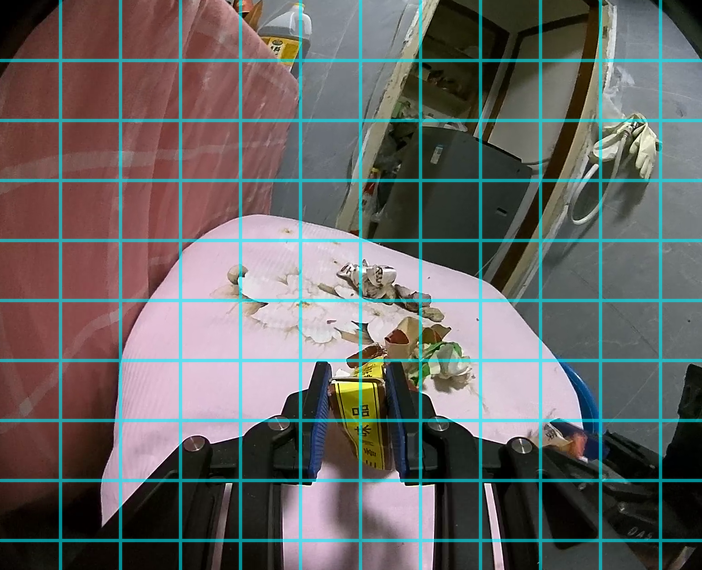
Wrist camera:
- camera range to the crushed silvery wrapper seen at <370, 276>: 28.0 cm
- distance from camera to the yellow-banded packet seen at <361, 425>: 10.8 cm
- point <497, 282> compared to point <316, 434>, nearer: point <316, 434>
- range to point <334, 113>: 65.2 cm
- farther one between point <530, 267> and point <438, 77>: point <438, 77>
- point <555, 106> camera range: 96.6 cm
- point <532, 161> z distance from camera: 115.8 cm
